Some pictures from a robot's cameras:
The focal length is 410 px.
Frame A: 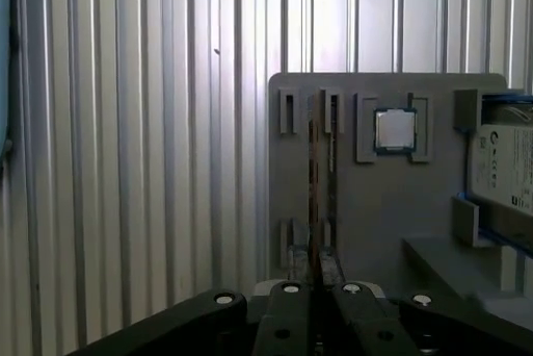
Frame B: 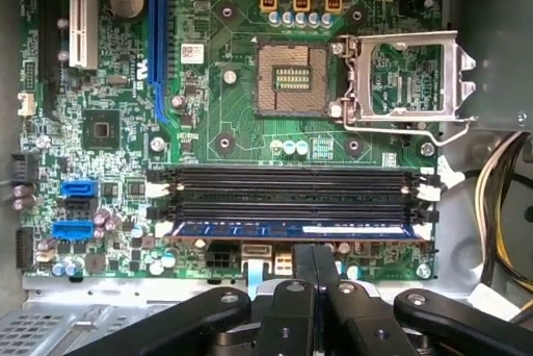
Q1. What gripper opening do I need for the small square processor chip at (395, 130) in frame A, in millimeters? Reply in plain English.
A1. A gripper closing on the small square processor chip at (395, 130) in frame A needs an opening of about 34 millimeters.

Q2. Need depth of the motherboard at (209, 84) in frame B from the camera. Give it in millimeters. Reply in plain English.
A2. The motherboard at (209, 84) in frame B lies at roughly 240 millimeters from the camera.

